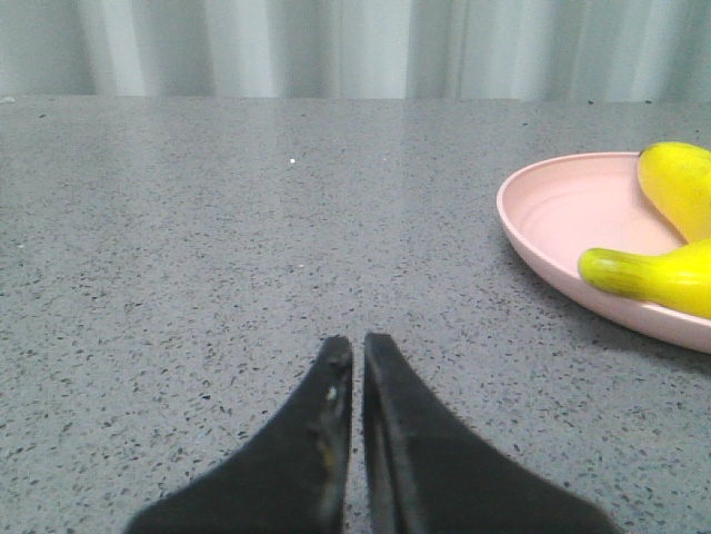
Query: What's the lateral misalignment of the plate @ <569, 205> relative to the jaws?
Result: Right: 13.6 centimeters.
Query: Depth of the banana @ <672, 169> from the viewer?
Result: 30.7 centimeters.
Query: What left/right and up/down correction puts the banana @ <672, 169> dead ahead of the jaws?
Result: Right: 17.9 centimeters, then up: 0.3 centimeters.
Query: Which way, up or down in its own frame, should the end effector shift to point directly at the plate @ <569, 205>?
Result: Down.
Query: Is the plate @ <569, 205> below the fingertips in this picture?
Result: No.
